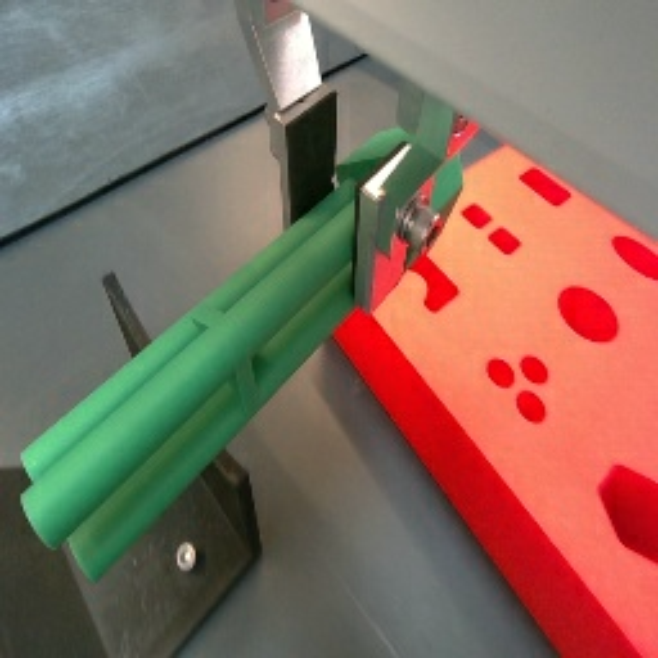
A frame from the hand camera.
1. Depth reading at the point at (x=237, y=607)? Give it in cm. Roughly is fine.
Somewhere near 20 cm.
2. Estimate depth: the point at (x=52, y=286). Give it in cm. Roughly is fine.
Roughly 31 cm from the viewpoint.
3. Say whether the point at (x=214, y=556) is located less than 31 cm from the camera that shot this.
Yes.
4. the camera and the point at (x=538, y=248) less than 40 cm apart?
Yes.
